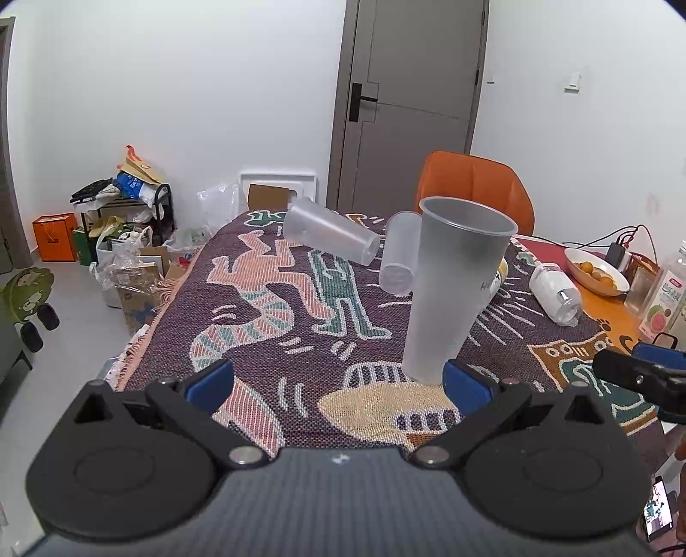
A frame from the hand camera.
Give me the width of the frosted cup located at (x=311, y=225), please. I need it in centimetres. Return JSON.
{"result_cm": 6.4}

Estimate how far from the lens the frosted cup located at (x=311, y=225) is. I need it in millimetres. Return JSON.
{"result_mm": 506}

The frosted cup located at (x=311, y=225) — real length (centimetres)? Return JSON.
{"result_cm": 15.9}

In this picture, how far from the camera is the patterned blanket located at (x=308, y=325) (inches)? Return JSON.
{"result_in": 14.8}

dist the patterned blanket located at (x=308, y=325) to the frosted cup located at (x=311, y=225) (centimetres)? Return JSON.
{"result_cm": 19.5}

